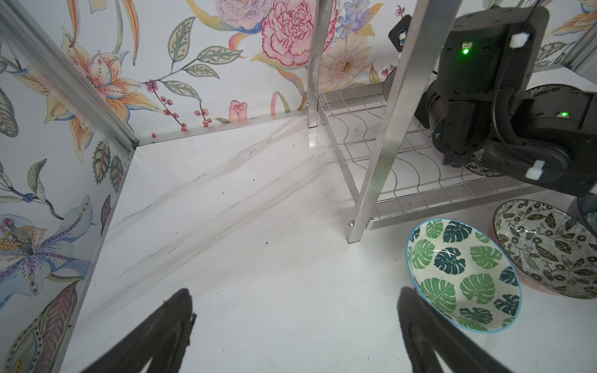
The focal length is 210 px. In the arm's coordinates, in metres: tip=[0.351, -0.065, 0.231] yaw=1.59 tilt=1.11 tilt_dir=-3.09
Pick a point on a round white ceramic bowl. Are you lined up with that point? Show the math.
Round white ceramic bowl: pixel (465, 274)
Going straight down, the gripper lands at: (305, 333)
Gap right in the image: about 0.222 m
Gap up in the image: about 0.059 m
Image right, in the arm's axes = (cos(yaw), sin(yaw)) = (cos(1.59), sin(1.59)) = (-0.019, 1.000)
Image up, in the arm's axes = (-sin(yaw), cos(yaw)) = (-1.000, -0.019)
Move = gap right * image right + gap up * image up = 0.222 * (-0.019, 1.000) + 0.059 * (-1.000, -0.019) = (-0.063, 0.221) m
New position = tip + move = (0.351, -0.065) + (-0.063, 0.221) = (0.288, 0.156) m
Distance to move = sqrt((-0.063)^2 + 0.221^2) = 0.230 m
Lined up (within 0.02 m)? 0.230 >= 0.02, so no
